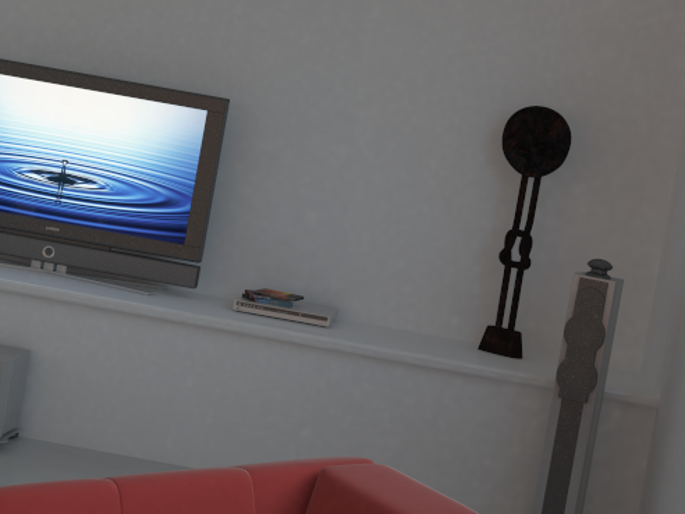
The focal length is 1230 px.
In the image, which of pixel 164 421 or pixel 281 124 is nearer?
pixel 164 421

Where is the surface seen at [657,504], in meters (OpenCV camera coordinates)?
(1.22, 0.96, 4.75)

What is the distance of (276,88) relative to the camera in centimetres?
581

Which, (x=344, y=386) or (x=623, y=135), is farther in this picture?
(x=623, y=135)

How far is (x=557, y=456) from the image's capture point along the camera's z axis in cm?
486

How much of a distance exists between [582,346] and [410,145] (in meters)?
1.44

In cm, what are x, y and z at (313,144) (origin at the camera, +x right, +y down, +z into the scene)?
(-13, -53, 581)

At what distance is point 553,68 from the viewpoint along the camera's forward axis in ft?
18.6

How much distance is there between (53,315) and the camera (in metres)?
5.37

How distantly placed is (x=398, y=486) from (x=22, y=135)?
11.6ft

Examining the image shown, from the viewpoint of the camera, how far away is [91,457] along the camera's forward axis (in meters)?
5.27

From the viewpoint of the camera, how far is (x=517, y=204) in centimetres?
552

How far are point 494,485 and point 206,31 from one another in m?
2.46

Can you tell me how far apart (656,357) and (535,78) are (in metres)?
1.40

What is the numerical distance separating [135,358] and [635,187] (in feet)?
7.79

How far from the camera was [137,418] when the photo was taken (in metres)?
5.37

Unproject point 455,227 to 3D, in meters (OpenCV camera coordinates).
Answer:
(0.53, -0.14, 5.76)

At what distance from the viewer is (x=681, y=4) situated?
18.3 ft

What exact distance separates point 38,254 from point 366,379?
1.64 meters

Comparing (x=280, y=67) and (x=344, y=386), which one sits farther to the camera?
(x=280, y=67)

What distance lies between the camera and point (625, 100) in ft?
18.5
